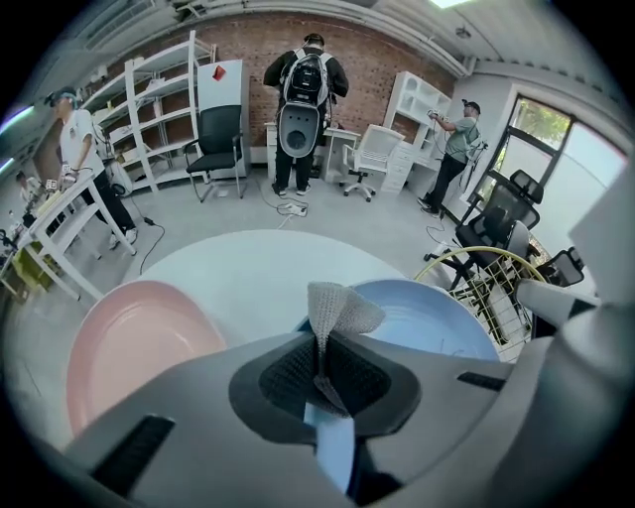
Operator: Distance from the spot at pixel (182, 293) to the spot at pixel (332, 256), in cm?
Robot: 17.9 cm
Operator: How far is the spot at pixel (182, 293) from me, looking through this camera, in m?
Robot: The camera is 0.106 m from the spot at pixel (182, 293).
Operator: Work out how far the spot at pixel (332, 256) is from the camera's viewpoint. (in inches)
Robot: It's roughly 8.2 in from the lens.
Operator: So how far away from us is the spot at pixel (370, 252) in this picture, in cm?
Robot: 119.5 cm from the camera.
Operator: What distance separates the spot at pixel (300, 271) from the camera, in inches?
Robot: Looks like 7.4 in.
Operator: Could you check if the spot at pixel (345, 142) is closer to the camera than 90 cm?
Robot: nope
